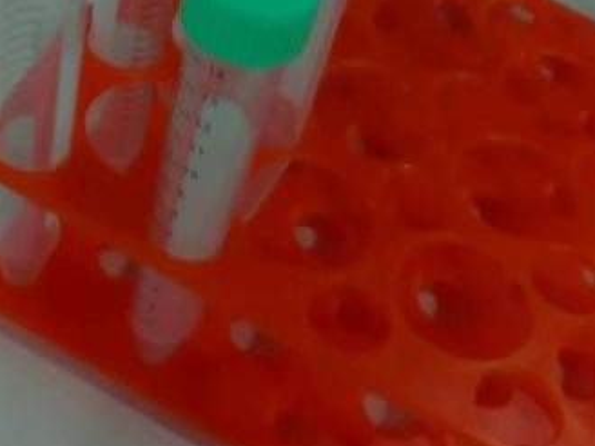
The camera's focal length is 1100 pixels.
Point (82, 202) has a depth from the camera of 20 centimetres.
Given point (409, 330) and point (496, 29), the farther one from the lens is point (496, 29).
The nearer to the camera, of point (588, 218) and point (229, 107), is point (229, 107).
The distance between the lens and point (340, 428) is 24 centimetres.
